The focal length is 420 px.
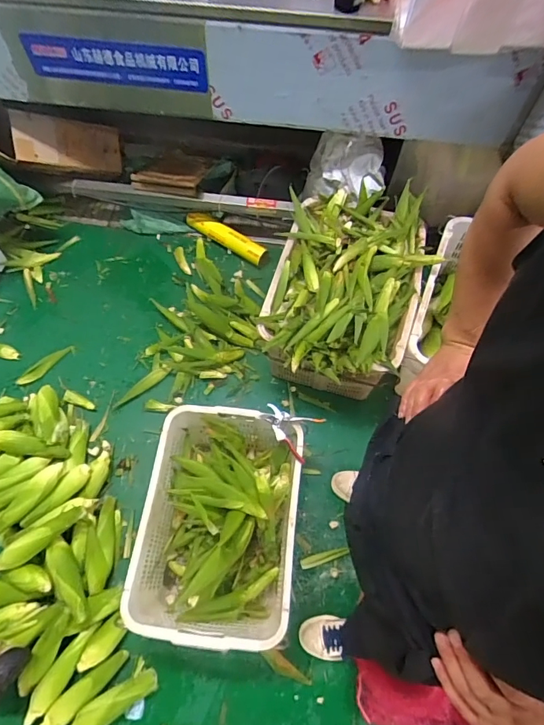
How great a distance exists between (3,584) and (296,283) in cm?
132.1

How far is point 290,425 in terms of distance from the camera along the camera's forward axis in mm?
1280

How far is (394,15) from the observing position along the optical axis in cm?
109.6

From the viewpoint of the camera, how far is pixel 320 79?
4.201 feet

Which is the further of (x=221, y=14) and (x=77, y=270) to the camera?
(x=77, y=270)

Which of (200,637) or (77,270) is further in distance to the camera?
(77,270)

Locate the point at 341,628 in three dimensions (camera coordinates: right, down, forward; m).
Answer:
(0.203, 0.777, 1.234)

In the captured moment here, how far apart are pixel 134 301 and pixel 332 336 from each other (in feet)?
3.198

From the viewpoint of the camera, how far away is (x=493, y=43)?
1.012 metres

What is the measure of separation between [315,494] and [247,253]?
1059 mm

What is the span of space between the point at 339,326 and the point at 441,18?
787mm

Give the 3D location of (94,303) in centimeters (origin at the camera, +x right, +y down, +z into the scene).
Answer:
(-77.4, -25.6, 184.7)

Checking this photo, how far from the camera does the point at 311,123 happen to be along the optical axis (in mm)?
1435

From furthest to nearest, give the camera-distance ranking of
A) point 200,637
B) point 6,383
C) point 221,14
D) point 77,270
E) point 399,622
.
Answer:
point 77,270 > point 6,383 > point 221,14 > point 200,637 > point 399,622

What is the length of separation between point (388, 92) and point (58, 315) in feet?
4.927

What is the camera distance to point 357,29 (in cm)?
115.0

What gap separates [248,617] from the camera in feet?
4.152

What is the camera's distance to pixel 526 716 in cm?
41.2

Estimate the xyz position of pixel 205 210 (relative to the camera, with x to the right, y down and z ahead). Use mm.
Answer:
(-301, -687, 1905)

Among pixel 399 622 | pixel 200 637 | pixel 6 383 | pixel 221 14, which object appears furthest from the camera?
pixel 6 383

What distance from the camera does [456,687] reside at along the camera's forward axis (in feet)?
1.473

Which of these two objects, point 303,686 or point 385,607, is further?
point 303,686

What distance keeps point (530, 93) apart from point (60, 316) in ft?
6.049
